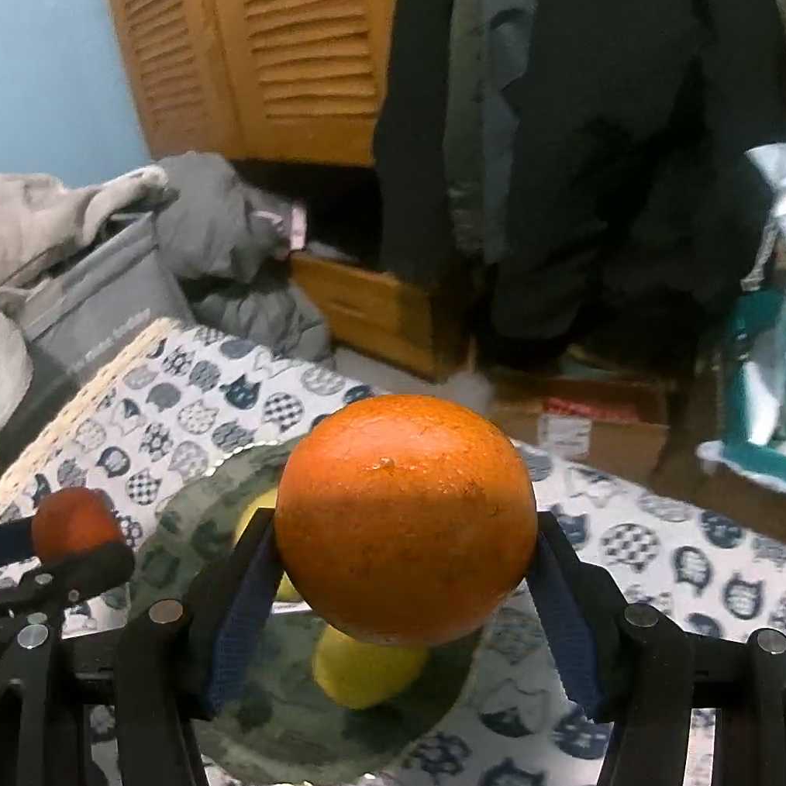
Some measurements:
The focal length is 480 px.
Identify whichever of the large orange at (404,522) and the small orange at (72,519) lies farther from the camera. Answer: small orange
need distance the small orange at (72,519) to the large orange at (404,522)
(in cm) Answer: 15.1
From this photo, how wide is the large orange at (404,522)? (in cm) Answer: 5.6
